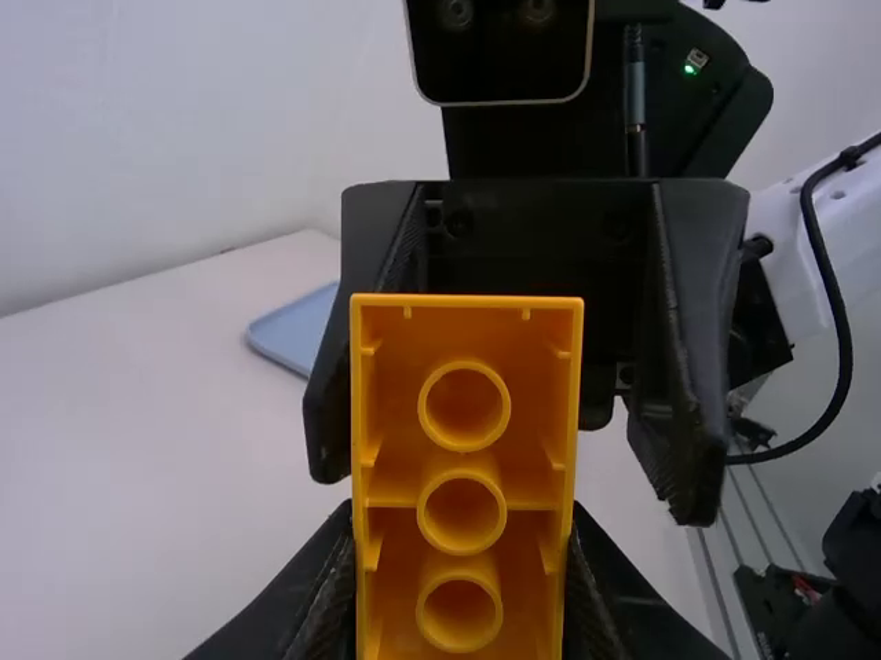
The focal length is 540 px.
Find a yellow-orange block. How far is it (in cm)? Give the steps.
Location: (465, 378)
Edge pixels: (353, 477), (573, 477)
Size in pixels = 573 - 353 = 220 px
True size ≈ 3.2 cm
Depth = focal length × true size / size in pixels = 540 × 3.2 / 220 = 7.9 cm
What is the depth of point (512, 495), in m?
0.081
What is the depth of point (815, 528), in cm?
63.3
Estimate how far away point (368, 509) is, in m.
0.083
